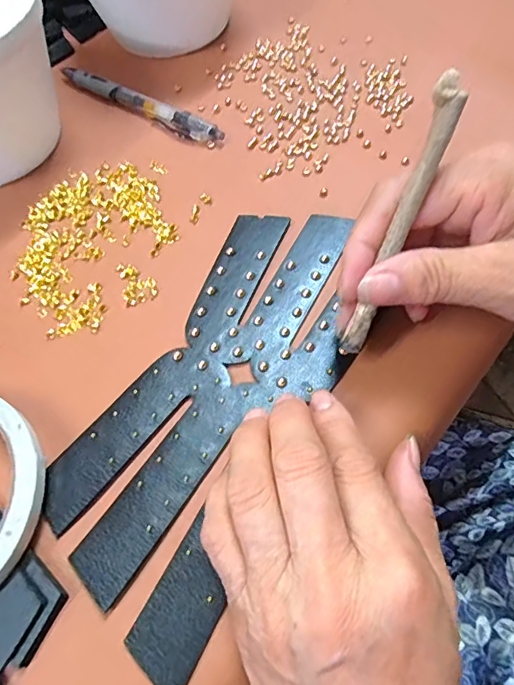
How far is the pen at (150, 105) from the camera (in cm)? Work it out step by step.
Edges: (63, 67), (221, 140)
Physical span across the line of sight ≈ 11.5 cm
Span in the image = √((221 − 63)² + (140 − 67)²) = 174 px
Focal length ≈ 490 px
Depth = focal length × physical span / span in the image = 490 × 11.5 / 174 = 32.4 cm
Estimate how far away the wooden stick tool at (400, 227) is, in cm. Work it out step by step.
Edges: (458, 71), (354, 354)
Physical span across the line of sight ≈ 11.0 cm
Span in the image = √((458 − 354)² + (354 − 71)²) = 302 px
Depth = focal length × physical span / span in the image = 490 × 11.0 / 302 = 17.8 cm
